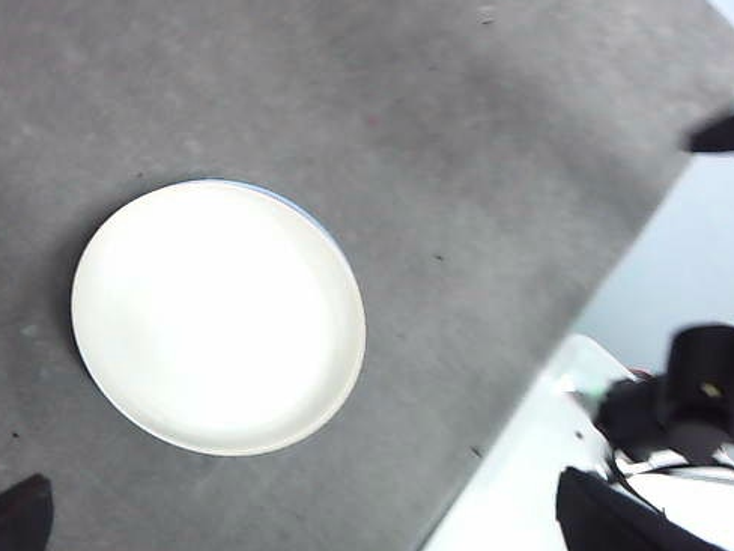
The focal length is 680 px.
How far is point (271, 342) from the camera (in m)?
0.50
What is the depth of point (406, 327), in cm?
54.9
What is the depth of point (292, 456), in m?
0.49
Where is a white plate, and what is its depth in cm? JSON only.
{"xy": [217, 315], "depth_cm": 49.4}
